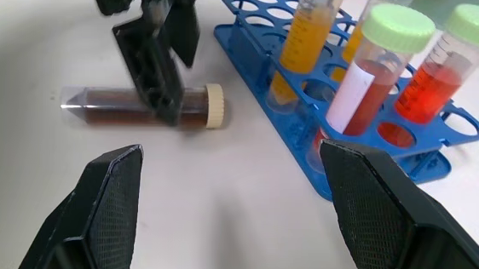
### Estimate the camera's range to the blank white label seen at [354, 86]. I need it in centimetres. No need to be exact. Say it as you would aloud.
nineteen centimetres

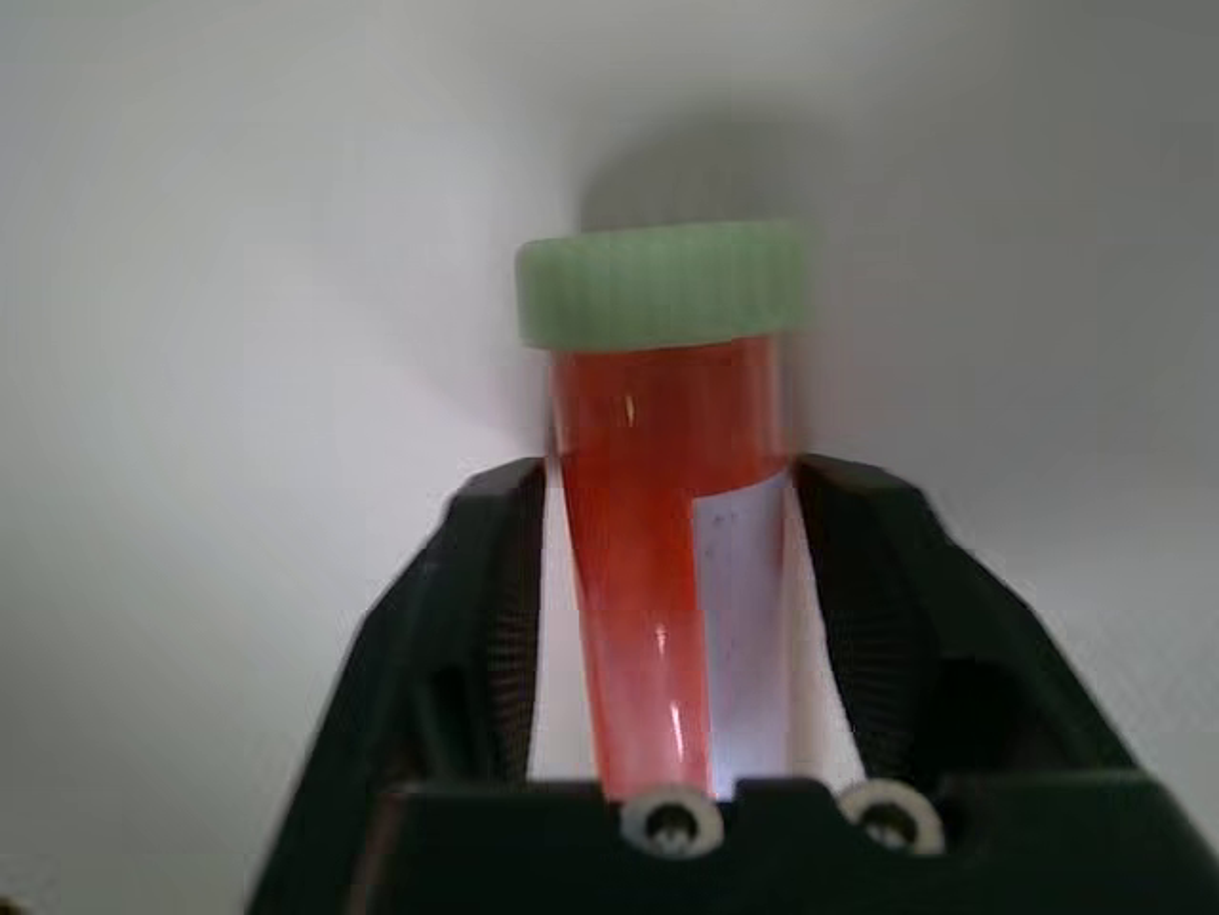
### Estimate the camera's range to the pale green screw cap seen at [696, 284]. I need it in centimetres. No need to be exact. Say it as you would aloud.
nine centimetres

